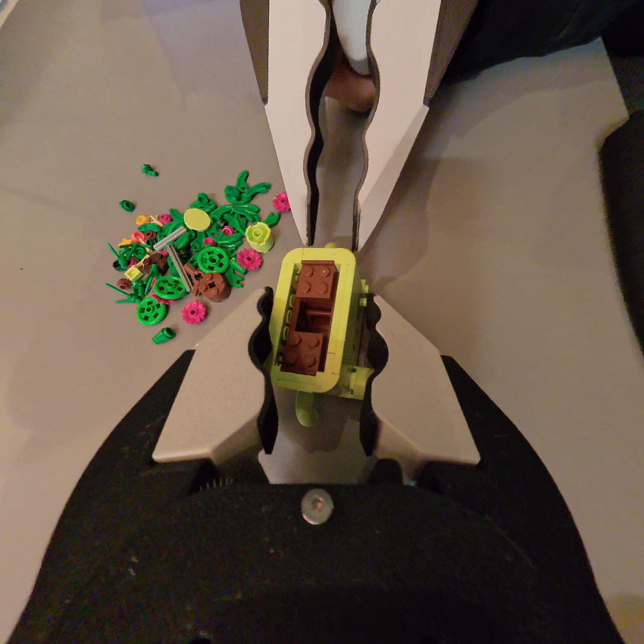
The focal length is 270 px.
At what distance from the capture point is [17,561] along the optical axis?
13.8 cm

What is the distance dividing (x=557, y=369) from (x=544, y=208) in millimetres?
100

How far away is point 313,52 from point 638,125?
7.70 inches

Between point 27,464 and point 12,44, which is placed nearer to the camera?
point 27,464

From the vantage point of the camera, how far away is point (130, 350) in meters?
0.166

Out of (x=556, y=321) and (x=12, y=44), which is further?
(x=12, y=44)

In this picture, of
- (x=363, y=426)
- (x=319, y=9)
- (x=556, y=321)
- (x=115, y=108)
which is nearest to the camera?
(x=363, y=426)

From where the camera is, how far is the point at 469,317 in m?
0.154

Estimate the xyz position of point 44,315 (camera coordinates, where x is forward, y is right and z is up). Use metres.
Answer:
(0.178, -0.183, 0.004)

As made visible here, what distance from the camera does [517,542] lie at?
0.049 meters

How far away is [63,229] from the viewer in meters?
0.197

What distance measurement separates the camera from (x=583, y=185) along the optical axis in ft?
0.557

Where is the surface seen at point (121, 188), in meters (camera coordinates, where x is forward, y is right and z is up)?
(0.203, -0.150, 0.100)

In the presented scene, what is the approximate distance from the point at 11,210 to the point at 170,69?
0.173 meters

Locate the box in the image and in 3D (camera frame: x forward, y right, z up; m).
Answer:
[343, 313], at (0.114, 0.009, 0.003)

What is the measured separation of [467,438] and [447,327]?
0.098 metres

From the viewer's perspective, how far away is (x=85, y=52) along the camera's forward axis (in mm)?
252

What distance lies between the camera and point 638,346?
0.141 m
